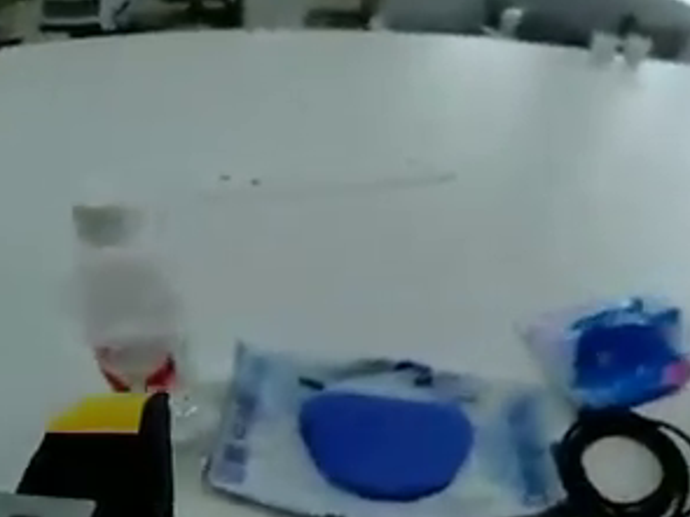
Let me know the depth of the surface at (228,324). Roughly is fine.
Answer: It's roughly 375 mm from the lens.
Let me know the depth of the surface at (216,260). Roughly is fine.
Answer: It's roughly 428 mm from the lens.
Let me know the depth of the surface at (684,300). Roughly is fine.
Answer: It's roughly 428 mm from the lens.
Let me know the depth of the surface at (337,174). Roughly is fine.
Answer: It's roughly 550 mm from the lens.
